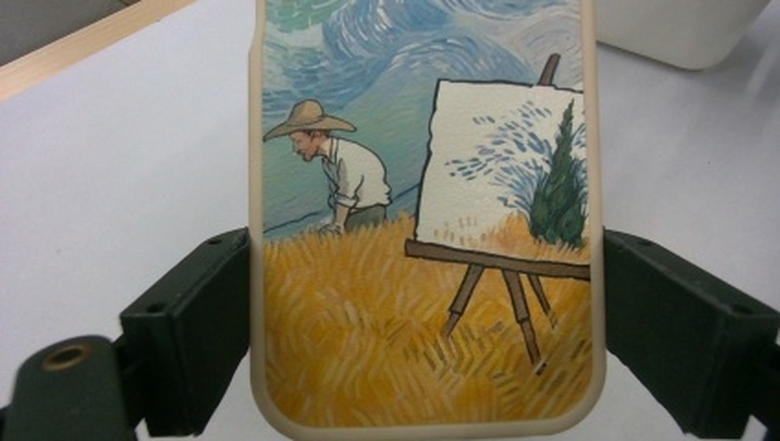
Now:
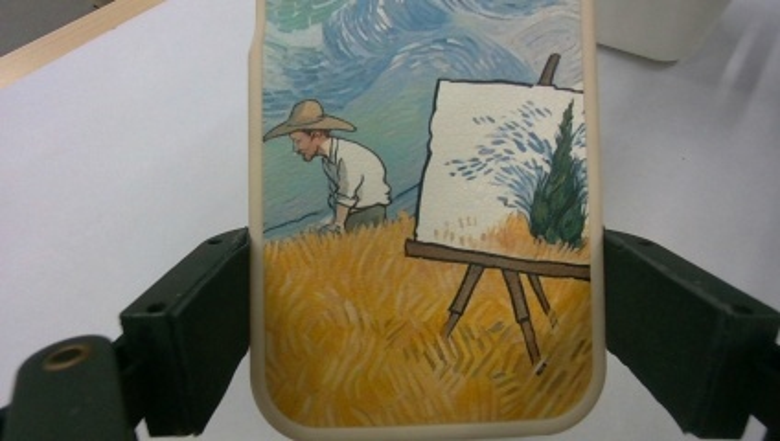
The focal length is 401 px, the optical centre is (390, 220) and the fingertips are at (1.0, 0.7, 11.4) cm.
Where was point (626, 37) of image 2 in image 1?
[653, 45]
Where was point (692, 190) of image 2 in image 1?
[715, 193]
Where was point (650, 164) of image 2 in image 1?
[674, 168]
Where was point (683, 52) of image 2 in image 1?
[709, 61]
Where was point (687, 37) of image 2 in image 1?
[712, 47]
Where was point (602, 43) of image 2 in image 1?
[630, 49]
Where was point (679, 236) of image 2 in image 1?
[699, 239]
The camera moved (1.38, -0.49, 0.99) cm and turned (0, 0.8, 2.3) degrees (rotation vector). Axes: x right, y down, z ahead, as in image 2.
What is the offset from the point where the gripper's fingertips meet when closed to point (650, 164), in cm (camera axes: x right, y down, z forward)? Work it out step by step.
In image 1: (674, 168)
Lens distortion: small, but the shift is too small to rely on once the turn is undone
Estimated depth ≈ 20.9 cm
Right of the camera ≈ 13.7 cm
Down from the camera ≈ -3.0 cm
Offset = (right, down, depth) - fingertips = (13.7, -3.0, 20.9) - (1.0, 0.7, 11.4) = (12.7, -3.7, 9.5) cm
Would closing now pinch that exact spot? no
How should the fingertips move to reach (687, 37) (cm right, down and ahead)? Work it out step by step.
In image 1: (712, 47)
Lens distortion: small
Without the rotation = (712, 47) rotated by (0, -0.8, -2.3) degrees = (696, 36)
Disparity in x = 696 - 687 = 9 px, too small to triangulate
Estimated depth ≈ 22.8 cm
Right of the camera ≈ 17.1 cm
Down from the camera ≈ -10.6 cm
Offset = (right, down, depth) - fingertips = (17.1, -10.6, 22.8) - (1.0, 0.7, 11.4) = (16.1, -11.3, 11.4) cm
Would closing now pinch that exact spot? no
